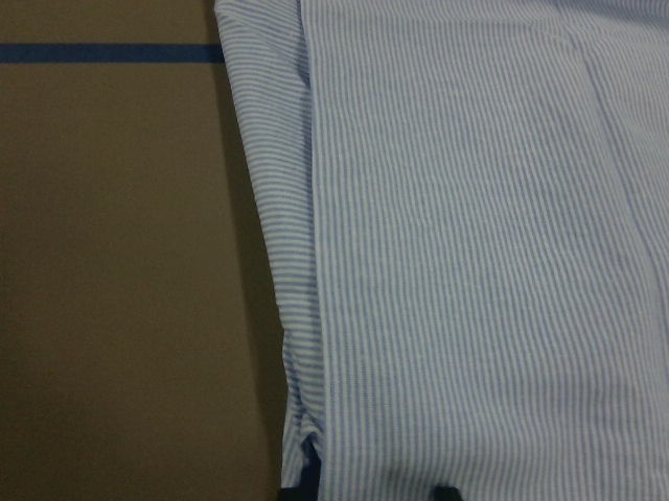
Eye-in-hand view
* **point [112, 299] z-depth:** 17 centimeters
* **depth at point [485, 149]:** 20 centimeters
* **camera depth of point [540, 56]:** 22 centimeters
